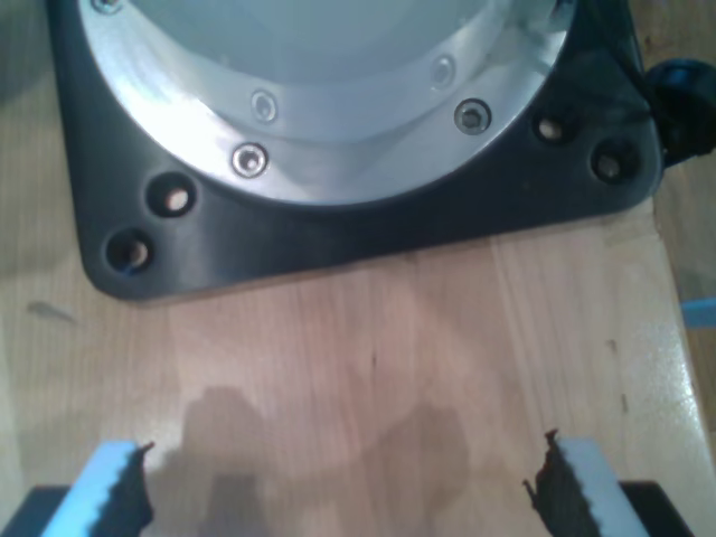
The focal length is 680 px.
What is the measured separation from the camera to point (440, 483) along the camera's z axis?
6.63 inches

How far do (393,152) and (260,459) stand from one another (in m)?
0.082

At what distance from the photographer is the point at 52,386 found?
0.173 metres

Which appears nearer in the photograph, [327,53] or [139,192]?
[327,53]

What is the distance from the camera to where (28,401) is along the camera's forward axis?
0.568 feet

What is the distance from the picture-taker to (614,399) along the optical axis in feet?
0.554

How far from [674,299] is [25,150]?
170mm

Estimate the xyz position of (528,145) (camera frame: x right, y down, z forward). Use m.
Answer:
(0.039, -0.030, 0.159)

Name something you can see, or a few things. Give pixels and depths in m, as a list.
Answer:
- black base plate [337,236]: 0.170 m

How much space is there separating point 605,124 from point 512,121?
3.0 cm

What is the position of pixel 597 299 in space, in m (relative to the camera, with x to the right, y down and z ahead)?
(0.060, 0.006, 0.171)

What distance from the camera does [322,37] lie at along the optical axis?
0.091 meters

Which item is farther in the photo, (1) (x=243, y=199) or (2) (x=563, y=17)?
(1) (x=243, y=199)

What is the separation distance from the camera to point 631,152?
17.1 cm

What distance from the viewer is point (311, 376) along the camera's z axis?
0.172m

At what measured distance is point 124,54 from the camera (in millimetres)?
163

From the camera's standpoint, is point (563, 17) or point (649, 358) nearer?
point (563, 17)

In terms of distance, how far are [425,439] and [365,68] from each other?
0.100 m
